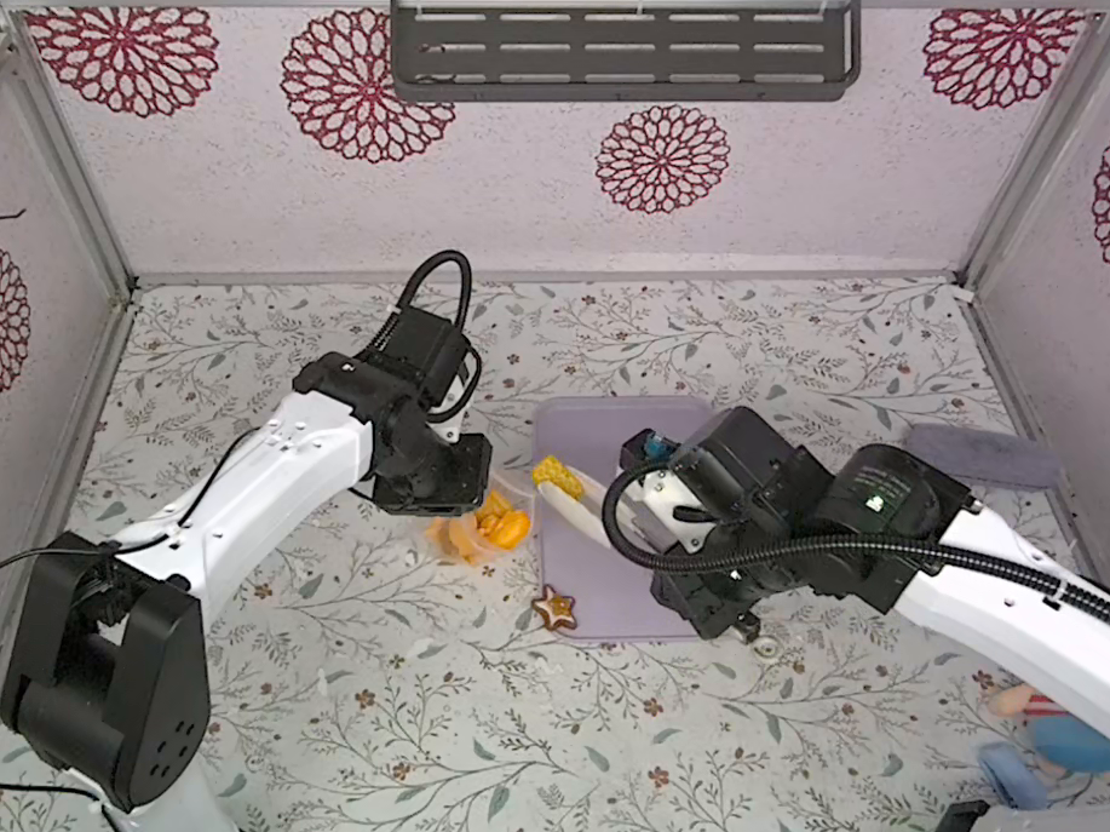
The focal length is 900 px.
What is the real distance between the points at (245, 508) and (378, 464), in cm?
13.1
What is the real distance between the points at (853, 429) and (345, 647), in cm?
64.0
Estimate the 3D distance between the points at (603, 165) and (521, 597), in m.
0.556
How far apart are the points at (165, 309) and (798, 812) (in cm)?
95.2
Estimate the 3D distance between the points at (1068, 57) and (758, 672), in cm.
77.6
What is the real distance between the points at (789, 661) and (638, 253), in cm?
59.3
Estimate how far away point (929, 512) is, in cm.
50.0
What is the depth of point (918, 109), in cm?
109.0
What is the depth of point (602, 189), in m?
1.185
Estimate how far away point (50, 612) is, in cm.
46.6
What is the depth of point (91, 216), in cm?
116.5
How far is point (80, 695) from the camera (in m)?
0.475
